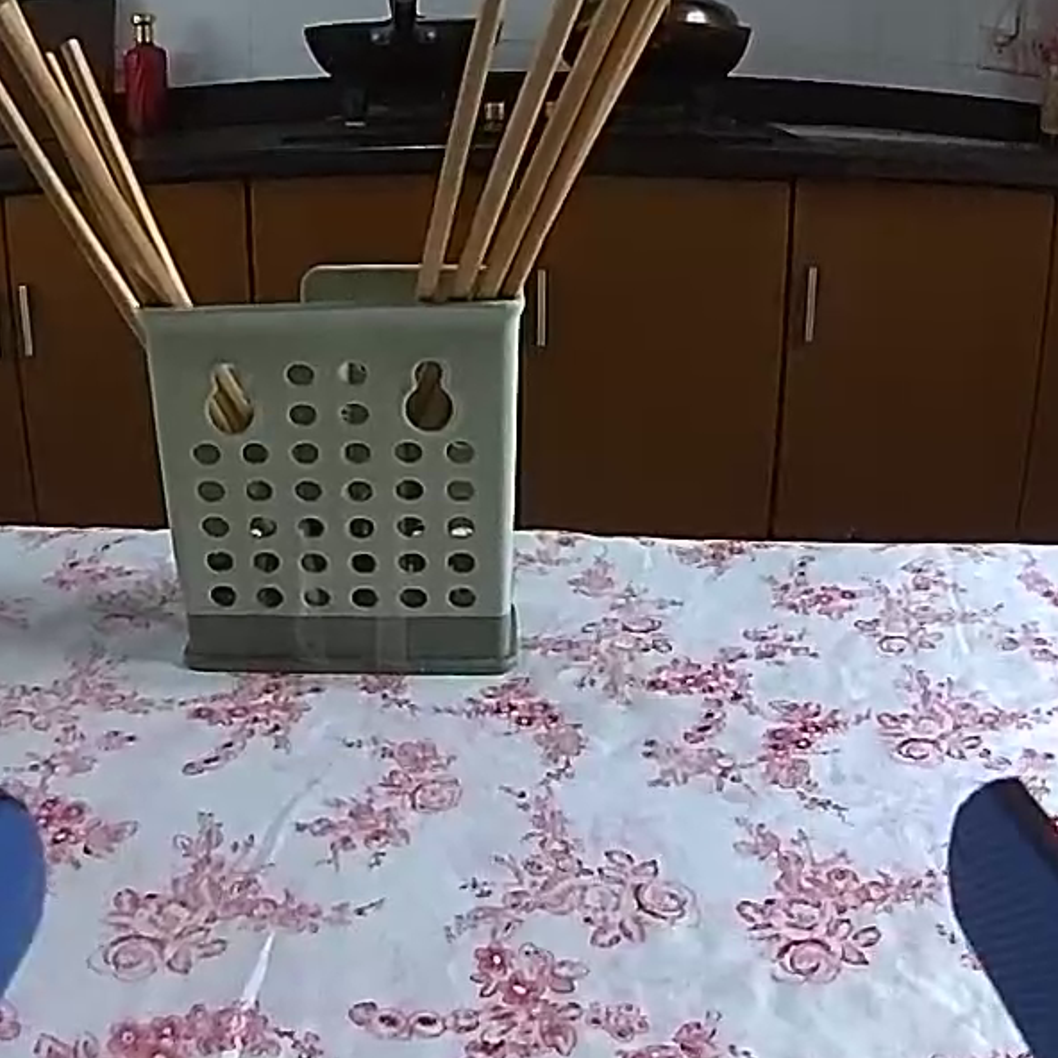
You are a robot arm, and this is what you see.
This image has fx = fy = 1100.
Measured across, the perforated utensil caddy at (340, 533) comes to 126 millimeters.
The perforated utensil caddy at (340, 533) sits 391 millimeters from the camera.
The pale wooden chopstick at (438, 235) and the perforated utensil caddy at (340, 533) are 113 millimeters apart.
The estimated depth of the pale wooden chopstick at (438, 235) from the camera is 348 millimeters.
